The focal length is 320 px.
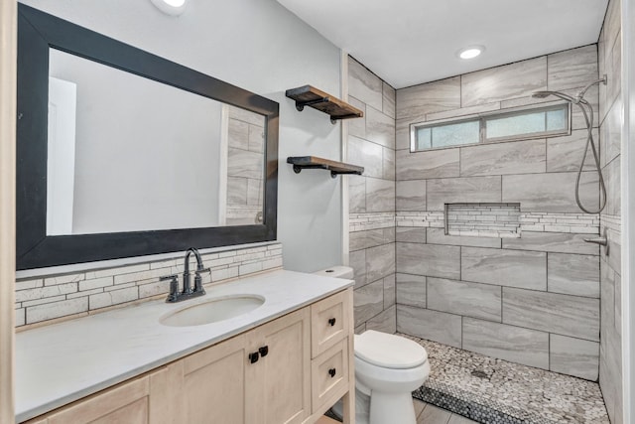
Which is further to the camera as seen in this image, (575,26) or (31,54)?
(575,26)

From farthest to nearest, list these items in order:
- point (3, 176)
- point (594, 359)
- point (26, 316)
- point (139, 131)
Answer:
point (594, 359), point (139, 131), point (26, 316), point (3, 176)

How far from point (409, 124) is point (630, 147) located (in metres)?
2.04

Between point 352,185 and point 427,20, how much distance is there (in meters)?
1.21

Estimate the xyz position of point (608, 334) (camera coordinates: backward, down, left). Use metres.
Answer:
(-1.98, 0.75, -1.79)

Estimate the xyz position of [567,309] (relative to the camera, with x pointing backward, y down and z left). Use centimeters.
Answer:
(-242, 73, -187)

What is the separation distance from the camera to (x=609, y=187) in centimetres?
195

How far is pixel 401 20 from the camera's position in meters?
2.09

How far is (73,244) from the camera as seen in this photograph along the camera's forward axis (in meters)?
1.09

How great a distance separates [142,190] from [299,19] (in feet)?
4.90

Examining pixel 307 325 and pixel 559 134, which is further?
pixel 559 134

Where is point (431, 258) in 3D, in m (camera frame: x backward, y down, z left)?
(-3.01, 0.44, -1.06)

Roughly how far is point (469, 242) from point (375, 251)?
82 centimetres

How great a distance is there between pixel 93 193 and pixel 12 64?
31.1 inches

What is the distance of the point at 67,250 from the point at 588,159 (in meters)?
3.12

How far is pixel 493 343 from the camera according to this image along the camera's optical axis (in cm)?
269

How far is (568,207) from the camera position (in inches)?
95.3

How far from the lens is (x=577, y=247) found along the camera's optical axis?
2.38m

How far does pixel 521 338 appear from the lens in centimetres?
258

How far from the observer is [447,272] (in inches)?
115

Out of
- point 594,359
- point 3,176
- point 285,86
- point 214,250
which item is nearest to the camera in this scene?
point 3,176

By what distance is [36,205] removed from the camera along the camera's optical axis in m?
1.00

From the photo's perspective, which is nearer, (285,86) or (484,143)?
(285,86)
